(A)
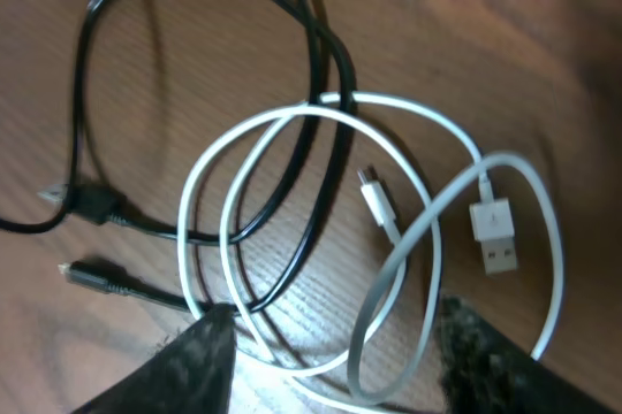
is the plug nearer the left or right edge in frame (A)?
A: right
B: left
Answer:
A
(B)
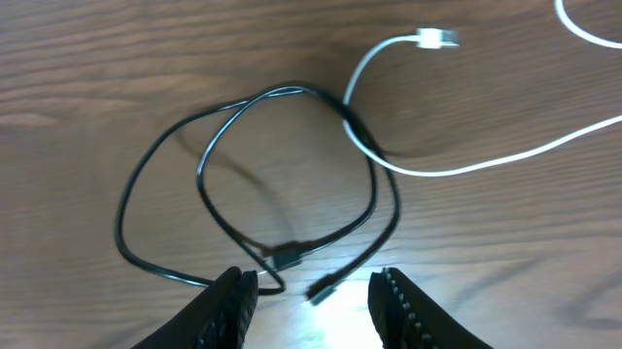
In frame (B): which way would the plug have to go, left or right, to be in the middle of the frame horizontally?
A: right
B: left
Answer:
B
